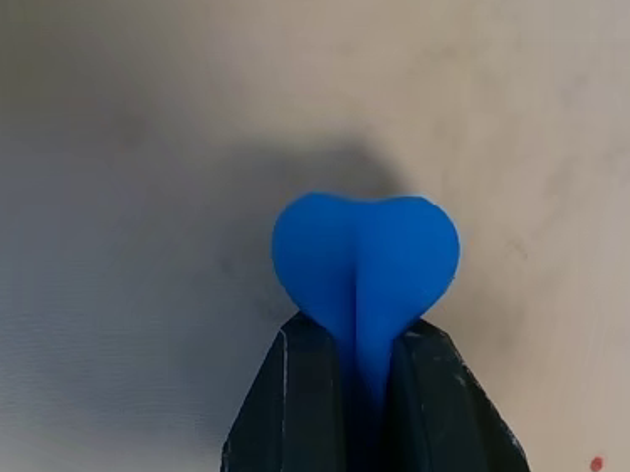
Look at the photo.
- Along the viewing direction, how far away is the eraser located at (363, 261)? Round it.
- The distance from the camera to the eraser located at (363, 261) is 10 cm.
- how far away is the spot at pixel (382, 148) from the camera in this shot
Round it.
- Relative to the camera, the spot at pixel (382, 148) sits at a depth of 10 cm.
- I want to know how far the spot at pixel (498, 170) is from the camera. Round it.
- From the viewpoint of this photo, the spot at pixel (498, 170) is 10 cm away.
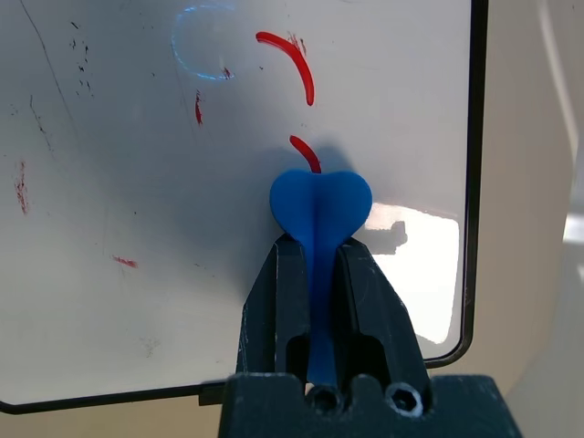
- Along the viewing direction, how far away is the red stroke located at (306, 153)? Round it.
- The distance from the camera to the red stroke located at (306, 153) is 12 cm.
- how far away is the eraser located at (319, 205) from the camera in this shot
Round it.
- Relative to the camera, the eraser located at (319, 205) sits at a depth of 11 cm.
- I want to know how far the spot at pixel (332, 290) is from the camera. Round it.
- From the viewpoint of this photo, the spot at pixel (332, 290) is 11 cm away.
